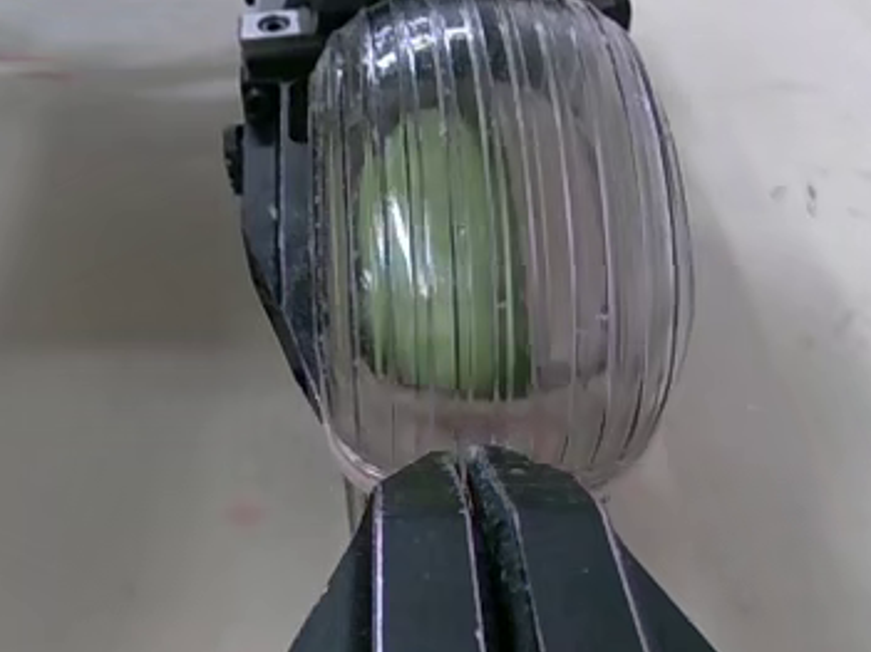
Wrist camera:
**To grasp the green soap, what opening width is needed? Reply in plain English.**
It's about 0.8 inches across.

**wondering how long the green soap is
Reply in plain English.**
It's 1.4 inches long.

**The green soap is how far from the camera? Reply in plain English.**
It's about 4.8 inches away.

